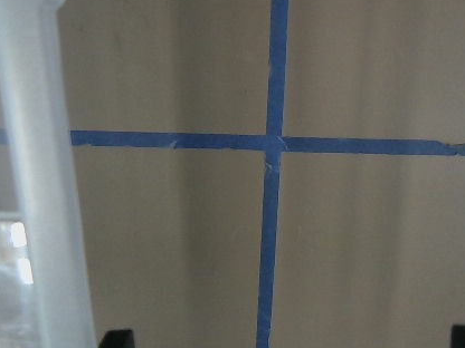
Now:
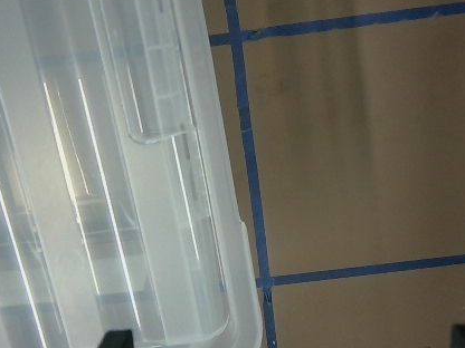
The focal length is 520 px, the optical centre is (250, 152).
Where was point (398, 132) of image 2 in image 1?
[120, 282]
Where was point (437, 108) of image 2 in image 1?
[173, 261]
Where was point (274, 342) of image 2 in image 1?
out of view
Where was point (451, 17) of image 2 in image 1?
[194, 151]
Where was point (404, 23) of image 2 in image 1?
[128, 150]
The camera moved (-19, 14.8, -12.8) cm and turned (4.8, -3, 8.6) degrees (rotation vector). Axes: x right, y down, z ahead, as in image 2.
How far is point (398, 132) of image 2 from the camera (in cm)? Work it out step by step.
Same point in image 1: (120, 282)
Lens distortion: small
With the camera's turn undone = (120, 282) rotated by (-4.8, 3, -8.6) degrees = (170, 344)
Shift in x = 170 − 398 = -228 px
Pixels from centre = 170 − 250 = -80 px
Depth = (focal length × move right − pixels from centre × move ahead) ÷ shift = (520 × (-19) − (-80) × (-12.8)) ÷ (-228) = (-9880 − 1024) ÷ (-228) = -10904 ÷ (-228) = 47.8 cm
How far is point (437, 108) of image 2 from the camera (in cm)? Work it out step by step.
Same point in image 1: (173, 261)
Lens distortion: small
With the camera's turn undone = (173, 261) rotated by (-4.8, 3, -8.6) degrees = (220, 315)
Shift in x = 220 − 437 = -217 px
Pixels from centre = 220 − 250 = -30 px
Depth = (focal length × move right − pixels from centre × move ahead) ÷ shift = (520 × (-19) − (-30) × (-12.8)) ÷ (-217) = (-9880 − 384) ÷ (-217) = -10264 ÷ (-217) = 47.3 cm
